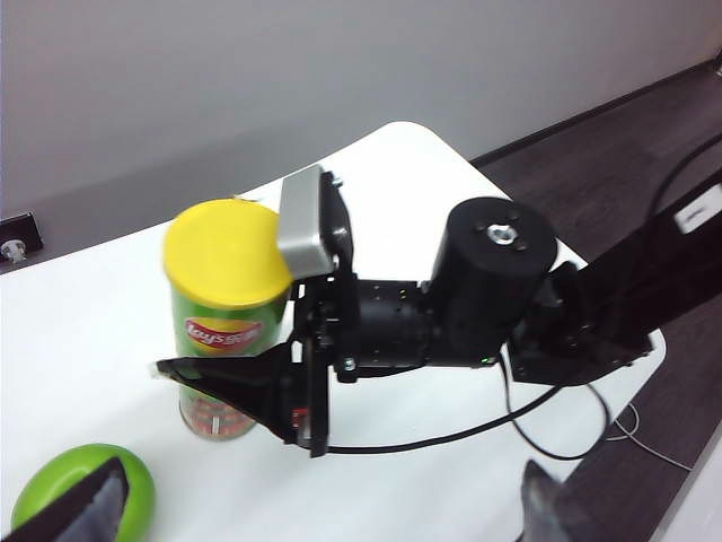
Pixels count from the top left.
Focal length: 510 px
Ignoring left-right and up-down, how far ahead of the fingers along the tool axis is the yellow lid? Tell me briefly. Still 6.7 inches.
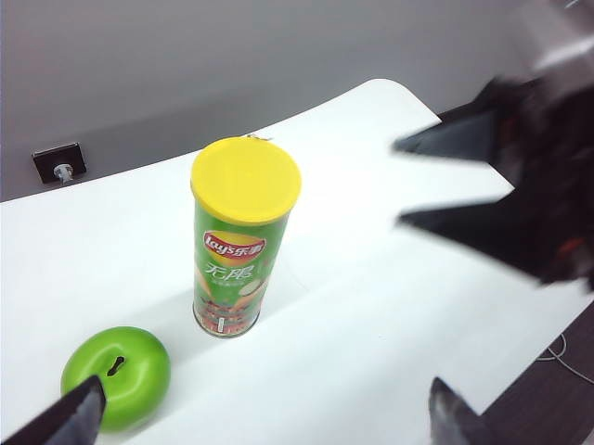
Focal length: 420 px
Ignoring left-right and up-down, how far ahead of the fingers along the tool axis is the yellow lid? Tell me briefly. Still 7.2 inches.
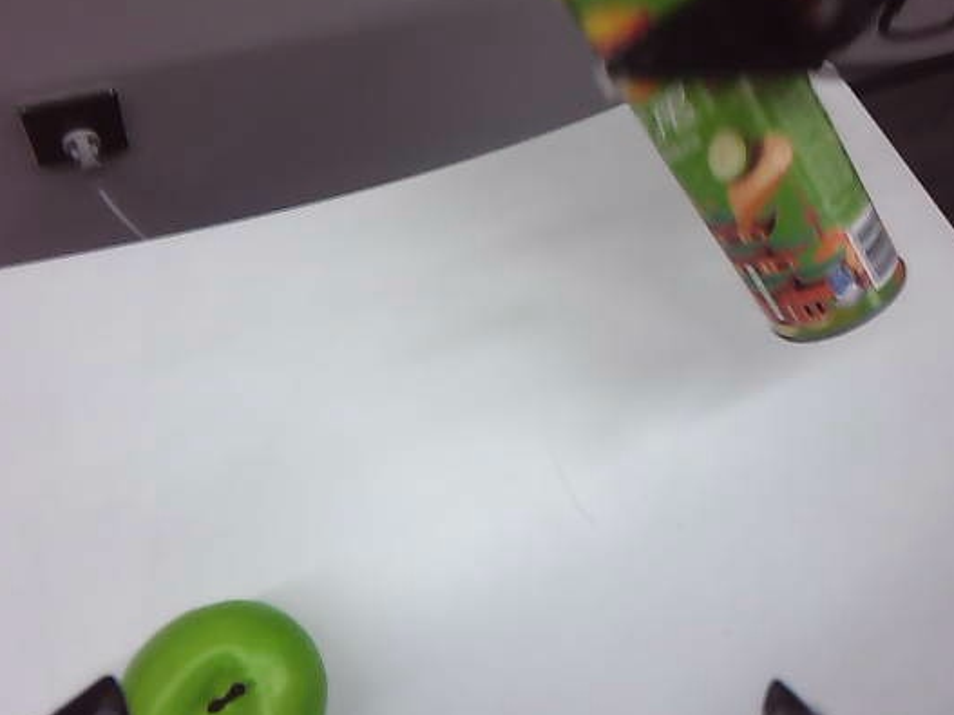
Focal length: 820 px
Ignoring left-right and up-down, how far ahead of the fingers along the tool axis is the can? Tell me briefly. Still 11.1 inches.
